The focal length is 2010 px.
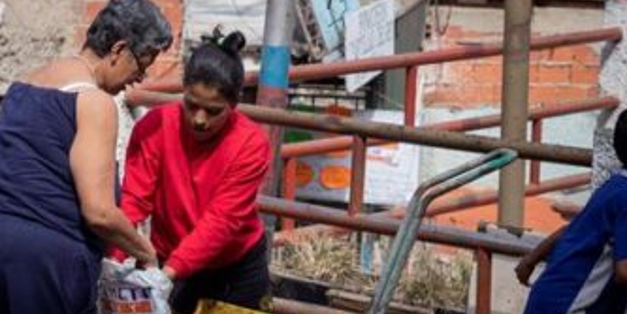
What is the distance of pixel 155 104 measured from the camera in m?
7.81

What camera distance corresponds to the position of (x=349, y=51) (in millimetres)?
16361

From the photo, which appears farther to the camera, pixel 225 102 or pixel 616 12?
pixel 616 12

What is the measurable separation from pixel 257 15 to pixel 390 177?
2800 millimetres

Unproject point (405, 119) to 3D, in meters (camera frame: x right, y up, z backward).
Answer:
(0.51, 0.21, -11.24)

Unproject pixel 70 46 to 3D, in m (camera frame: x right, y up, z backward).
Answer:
(-1.41, 0.65, -11.69)

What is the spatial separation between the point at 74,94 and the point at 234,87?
52 cm

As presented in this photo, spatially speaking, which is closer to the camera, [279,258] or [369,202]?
[279,258]

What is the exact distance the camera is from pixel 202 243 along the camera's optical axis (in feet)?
20.0

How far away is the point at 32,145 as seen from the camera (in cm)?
587

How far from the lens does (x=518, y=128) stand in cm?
1087

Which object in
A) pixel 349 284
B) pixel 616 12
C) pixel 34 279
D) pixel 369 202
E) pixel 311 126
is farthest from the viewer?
pixel 369 202

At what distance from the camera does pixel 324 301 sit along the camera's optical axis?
30.9ft

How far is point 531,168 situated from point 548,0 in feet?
19.0

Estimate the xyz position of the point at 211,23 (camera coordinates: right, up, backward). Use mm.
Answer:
(-922, 1215, -18295)

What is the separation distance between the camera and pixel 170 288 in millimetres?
5942

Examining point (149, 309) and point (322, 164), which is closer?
point (149, 309)

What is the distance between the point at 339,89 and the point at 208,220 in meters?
11.6

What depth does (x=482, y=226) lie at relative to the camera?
7.53 meters

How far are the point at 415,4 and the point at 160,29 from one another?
1268cm

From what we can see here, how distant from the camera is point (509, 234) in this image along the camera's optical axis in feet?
23.9

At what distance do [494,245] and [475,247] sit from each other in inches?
2.8

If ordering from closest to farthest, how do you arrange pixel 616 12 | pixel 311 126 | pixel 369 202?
pixel 311 126, pixel 616 12, pixel 369 202
